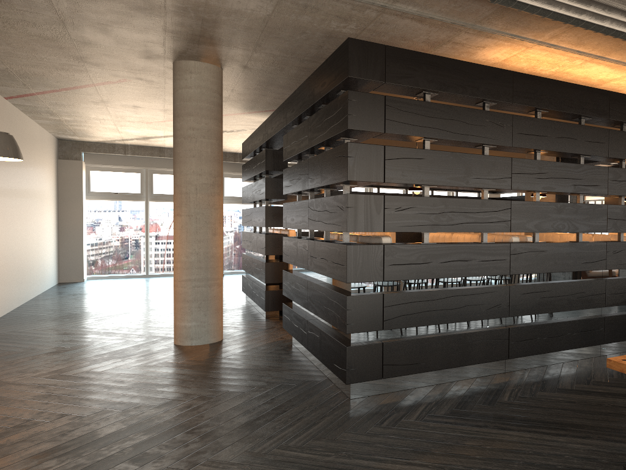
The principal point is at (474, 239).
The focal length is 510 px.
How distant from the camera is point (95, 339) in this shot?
581cm

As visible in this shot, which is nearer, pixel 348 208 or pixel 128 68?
pixel 348 208

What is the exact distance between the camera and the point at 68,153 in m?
11.1

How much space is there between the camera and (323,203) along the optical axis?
14.4 feet

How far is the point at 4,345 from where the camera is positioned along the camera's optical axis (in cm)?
550

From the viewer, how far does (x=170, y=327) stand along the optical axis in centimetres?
656

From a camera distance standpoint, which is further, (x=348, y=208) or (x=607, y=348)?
(x=607, y=348)

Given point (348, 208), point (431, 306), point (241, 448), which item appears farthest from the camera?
point (431, 306)

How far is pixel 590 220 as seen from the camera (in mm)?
5115

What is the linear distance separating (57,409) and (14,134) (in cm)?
644

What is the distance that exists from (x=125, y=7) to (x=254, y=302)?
463 cm

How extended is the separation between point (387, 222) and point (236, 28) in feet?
7.74

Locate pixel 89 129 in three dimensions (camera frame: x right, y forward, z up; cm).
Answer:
(-737, 973, 212)

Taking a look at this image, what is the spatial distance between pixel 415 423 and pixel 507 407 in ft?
2.40

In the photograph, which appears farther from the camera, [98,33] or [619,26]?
[98,33]

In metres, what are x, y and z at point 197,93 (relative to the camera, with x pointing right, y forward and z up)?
(-3.01, 5.53, 1.59)

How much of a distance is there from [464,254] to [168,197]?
1111 centimetres

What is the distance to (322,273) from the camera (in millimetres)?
4431

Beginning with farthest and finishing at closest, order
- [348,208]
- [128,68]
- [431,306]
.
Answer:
[128,68]
[431,306]
[348,208]

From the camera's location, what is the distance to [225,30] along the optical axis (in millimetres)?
4615

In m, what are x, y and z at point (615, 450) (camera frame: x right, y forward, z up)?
(0.86, 3.10, -1.28)

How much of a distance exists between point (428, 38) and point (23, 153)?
25.5 feet

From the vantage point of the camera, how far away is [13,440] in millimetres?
3135
